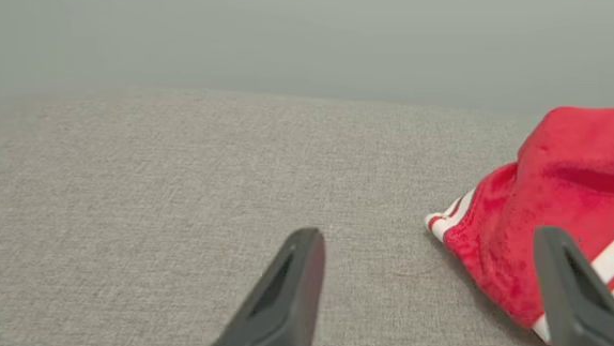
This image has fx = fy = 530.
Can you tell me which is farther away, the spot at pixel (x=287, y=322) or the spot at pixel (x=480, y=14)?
spot at pixel (x=480, y=14)

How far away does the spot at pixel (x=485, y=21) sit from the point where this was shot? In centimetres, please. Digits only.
61.6

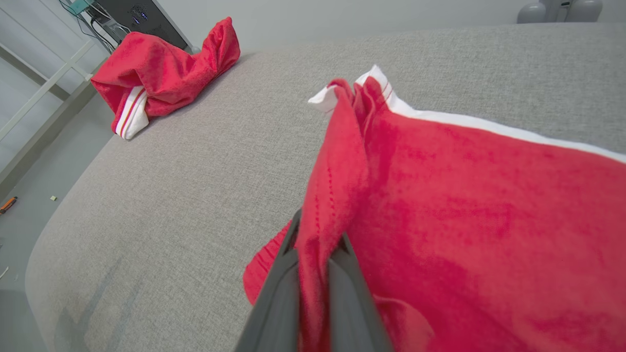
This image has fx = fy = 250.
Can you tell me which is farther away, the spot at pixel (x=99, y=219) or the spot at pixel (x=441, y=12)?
spot at pixel (x=441, y=12)

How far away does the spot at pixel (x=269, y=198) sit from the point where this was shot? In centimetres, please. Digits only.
19.7

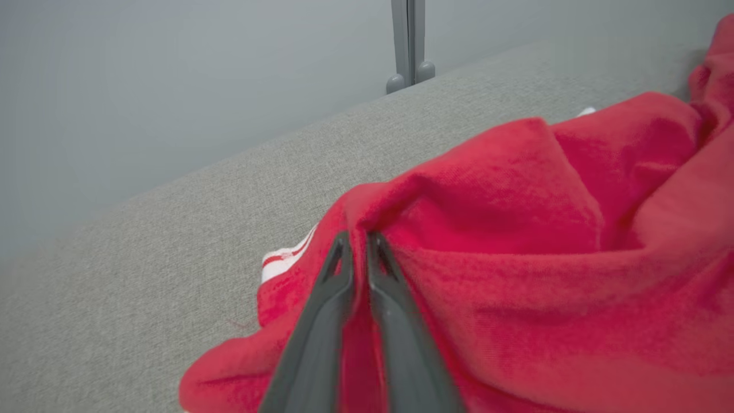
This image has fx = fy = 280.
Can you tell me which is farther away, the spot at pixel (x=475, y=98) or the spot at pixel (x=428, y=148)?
spot at pixel (x=475, y=98)

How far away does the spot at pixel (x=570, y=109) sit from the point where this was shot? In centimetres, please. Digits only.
20.8

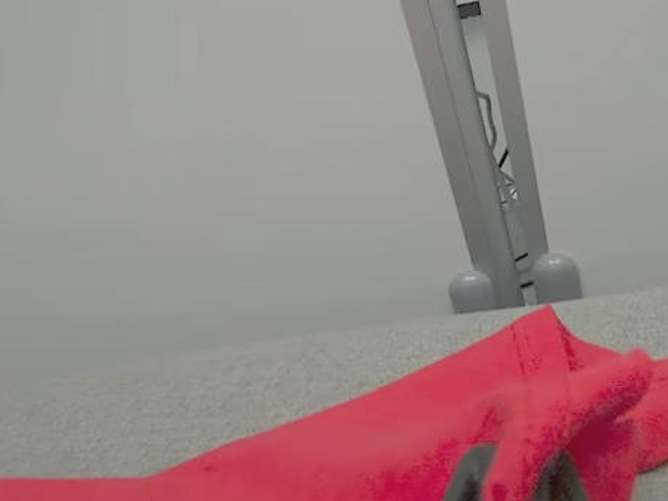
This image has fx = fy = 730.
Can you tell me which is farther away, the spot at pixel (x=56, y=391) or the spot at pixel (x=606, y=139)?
spot at pixel (x=606, y=139)

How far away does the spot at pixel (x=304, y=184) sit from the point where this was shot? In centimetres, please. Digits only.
60.7

